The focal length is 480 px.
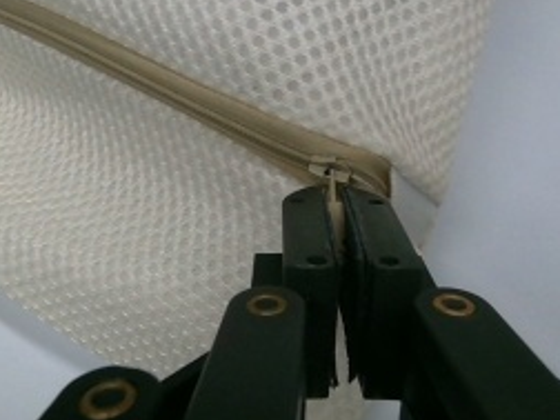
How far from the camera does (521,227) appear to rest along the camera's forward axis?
0.532ft

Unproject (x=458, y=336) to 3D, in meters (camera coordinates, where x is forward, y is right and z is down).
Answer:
(0.063, 0.024, 0.017)

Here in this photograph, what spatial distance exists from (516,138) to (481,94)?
0.071ft

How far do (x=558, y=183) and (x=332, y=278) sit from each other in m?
0.131

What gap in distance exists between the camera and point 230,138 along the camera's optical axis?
0.122 metres

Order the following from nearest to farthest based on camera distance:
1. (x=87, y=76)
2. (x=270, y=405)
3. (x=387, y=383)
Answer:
(x=270, y=405)
(x=387, y=383)
(x=87, y=76)

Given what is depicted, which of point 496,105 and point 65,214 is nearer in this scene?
point 65,214

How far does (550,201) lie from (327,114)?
0.336ft

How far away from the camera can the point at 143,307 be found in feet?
0.406

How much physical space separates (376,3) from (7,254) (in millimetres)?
120

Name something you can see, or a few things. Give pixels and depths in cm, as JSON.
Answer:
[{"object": "zipper", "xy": [121, 63], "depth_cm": 13.1}]

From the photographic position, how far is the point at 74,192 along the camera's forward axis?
0.484ft

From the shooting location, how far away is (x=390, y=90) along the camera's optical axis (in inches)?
4.97

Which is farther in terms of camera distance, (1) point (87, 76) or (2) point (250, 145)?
(1) point (87, 76)

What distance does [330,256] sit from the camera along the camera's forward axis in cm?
7.8

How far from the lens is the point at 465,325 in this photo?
0.065 meters

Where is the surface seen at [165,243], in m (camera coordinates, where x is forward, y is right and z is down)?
(0.131, -0.031, 0.009)

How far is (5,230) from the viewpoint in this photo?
0.142 m
